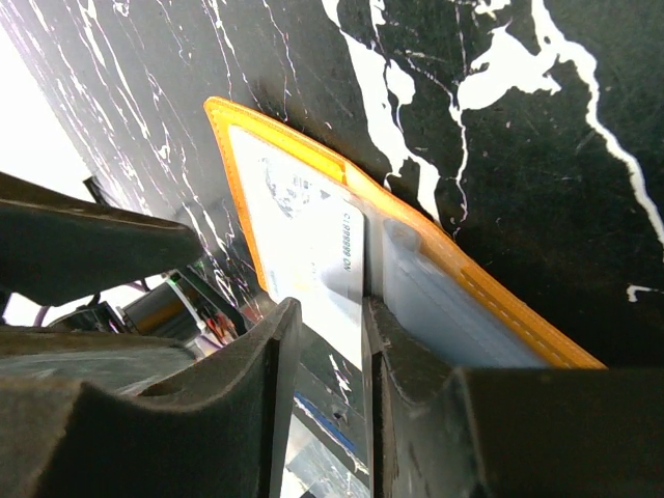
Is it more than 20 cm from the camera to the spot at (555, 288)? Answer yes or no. No
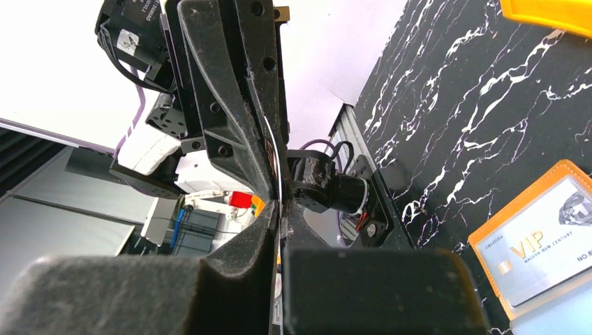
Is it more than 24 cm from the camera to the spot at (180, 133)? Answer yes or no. Yes
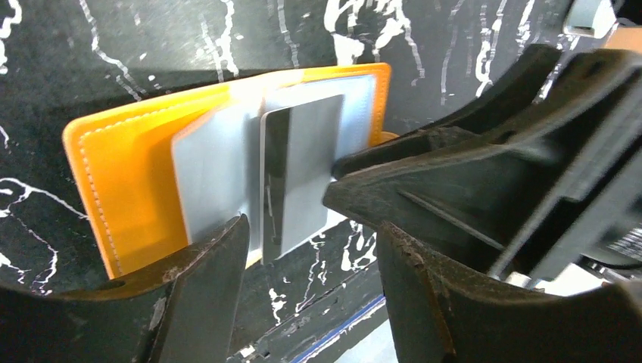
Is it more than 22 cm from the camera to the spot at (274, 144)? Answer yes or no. No
